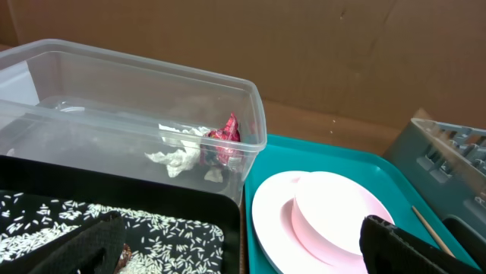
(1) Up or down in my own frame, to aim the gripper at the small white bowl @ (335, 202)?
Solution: down
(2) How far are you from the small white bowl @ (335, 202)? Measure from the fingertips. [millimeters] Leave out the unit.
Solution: 241
